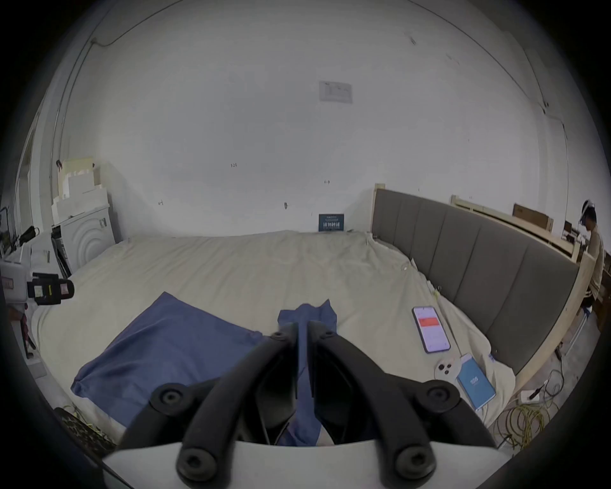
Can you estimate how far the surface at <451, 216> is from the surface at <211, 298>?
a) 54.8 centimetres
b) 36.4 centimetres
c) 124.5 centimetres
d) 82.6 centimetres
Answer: d
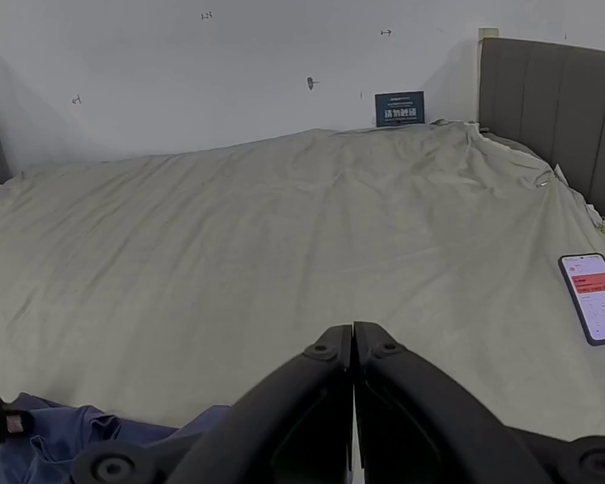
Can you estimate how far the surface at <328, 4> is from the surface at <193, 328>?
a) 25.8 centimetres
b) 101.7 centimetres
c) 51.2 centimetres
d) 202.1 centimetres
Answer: b
